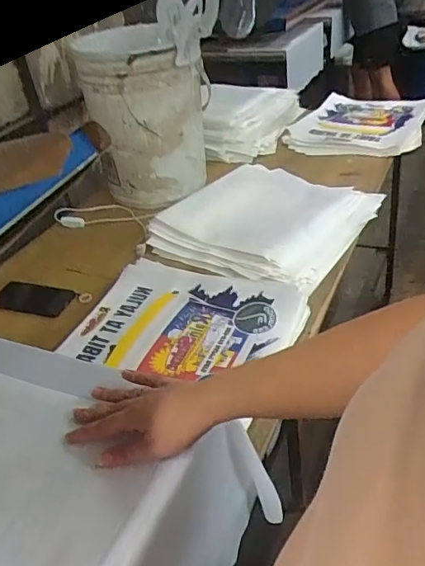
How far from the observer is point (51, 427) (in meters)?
0.542

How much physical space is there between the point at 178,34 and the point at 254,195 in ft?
1.188

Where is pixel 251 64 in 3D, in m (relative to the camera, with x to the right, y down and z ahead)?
(0.148, -0.829, 1.938)

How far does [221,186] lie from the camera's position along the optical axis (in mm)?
1149

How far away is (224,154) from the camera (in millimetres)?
1422

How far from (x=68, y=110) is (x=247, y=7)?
47.1 centimetres

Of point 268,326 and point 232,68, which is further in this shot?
point 232,68

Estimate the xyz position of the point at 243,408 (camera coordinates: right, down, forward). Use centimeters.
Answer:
(2.7, 10.9, 43.7)

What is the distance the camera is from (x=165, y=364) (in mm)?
798

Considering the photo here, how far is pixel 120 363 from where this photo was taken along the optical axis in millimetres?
809

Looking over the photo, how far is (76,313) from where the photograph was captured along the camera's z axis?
0.972 m

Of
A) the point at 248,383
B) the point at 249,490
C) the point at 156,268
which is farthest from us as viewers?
the point at 156,268

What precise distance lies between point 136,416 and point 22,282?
630 mm

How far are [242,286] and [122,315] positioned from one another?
0.722ft

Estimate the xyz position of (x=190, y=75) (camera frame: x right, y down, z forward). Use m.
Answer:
(-0.047, -0.436, 1.074)

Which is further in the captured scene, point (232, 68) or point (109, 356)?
point (232, 68)

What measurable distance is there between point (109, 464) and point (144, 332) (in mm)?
385

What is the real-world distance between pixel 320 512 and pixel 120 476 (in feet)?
1.033

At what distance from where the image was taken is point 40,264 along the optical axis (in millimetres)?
1057

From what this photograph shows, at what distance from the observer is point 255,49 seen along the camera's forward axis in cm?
183.1

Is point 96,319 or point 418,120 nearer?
point 96,319

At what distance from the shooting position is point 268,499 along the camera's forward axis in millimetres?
654

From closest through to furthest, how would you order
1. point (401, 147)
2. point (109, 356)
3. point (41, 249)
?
point (109, 356) < point (41, 249) < point (401, 147)
